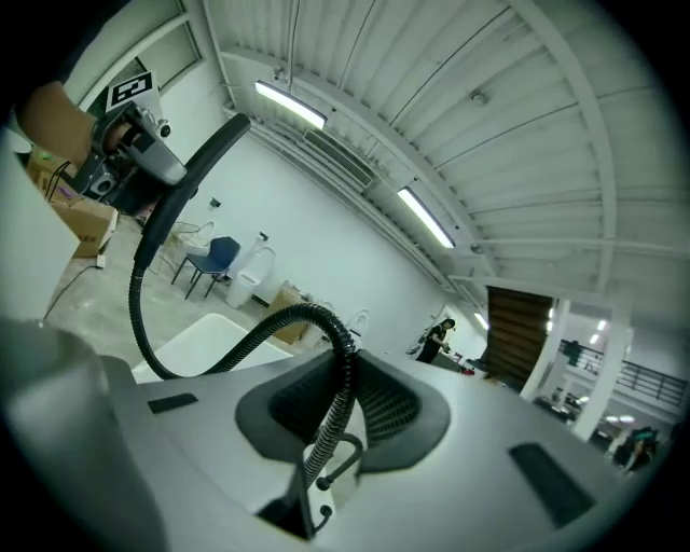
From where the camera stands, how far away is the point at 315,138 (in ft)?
6.337

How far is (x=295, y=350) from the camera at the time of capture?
216.6 cm

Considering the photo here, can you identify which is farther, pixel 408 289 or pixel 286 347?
pixel 408 289

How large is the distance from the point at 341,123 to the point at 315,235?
5.985 feet

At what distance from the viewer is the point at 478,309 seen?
355.8cm

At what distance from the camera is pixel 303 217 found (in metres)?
2.792

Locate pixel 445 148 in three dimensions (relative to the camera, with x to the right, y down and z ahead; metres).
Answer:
(1.007, -1.273, 1.254)

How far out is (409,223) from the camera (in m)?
2.988

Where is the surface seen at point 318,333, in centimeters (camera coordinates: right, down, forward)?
(-44.7, 96.6, 251.0)

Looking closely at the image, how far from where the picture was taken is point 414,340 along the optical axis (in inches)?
150.65

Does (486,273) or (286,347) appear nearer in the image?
(286,347)

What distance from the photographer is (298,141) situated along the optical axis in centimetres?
214.2

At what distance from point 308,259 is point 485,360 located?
15.530 ft

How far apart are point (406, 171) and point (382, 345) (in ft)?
11.279

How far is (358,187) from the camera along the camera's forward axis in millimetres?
2444

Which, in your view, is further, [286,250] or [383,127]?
[286,250]

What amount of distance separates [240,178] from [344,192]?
1.900 metres
